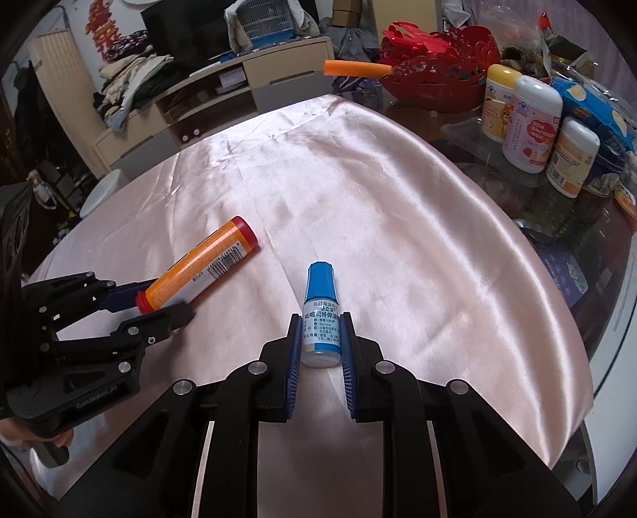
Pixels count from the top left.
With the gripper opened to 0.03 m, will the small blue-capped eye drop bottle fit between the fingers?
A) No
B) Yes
B)

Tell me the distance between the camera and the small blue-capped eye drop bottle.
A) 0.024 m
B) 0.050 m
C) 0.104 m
C)

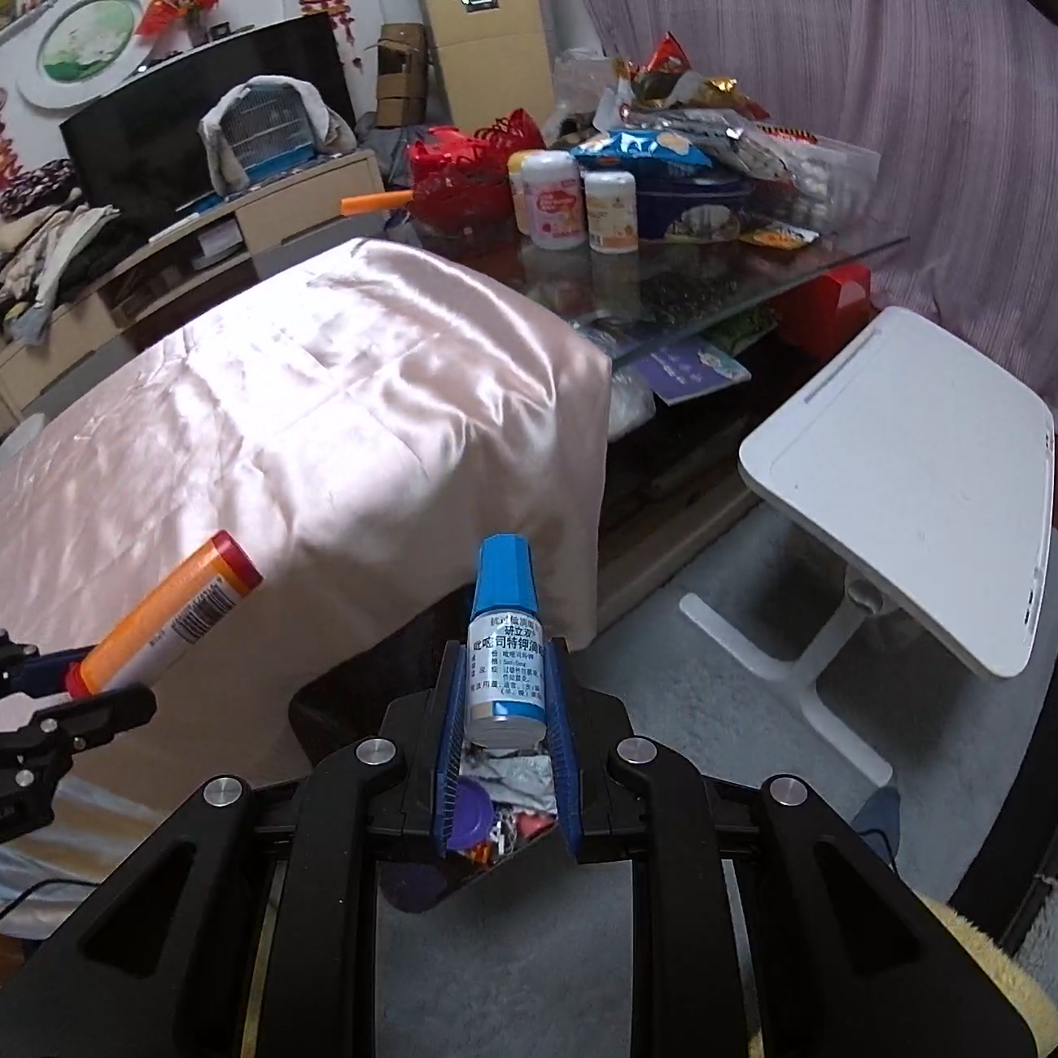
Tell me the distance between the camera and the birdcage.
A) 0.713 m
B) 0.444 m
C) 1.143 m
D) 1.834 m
C)

